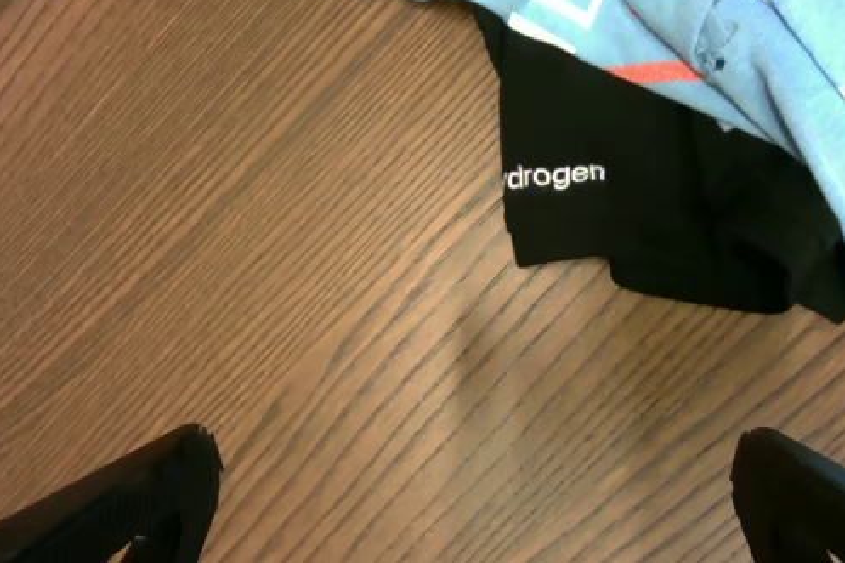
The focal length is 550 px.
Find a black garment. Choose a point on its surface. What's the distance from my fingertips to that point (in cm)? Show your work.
Where the fingertips would meet: pixel (473, 457), depth ≈ 9.5 cm
Black garment: pixel (692, 204), depth ≈ 21.2 cm
Forward = object depth - fingertip depth = 21.2 - 9.5 = 11.7 cm
Right of the fingertips ≈ 8.4 cm
Down from the fingertips ≈ -5.4 cm
Straight-line distance = √(forward² + right² + down²) = √(11.7² + 8.4² + (-5.4)²) = 15.4 cm
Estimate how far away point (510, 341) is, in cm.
23.3
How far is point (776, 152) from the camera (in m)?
0.202
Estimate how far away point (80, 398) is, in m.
0.269
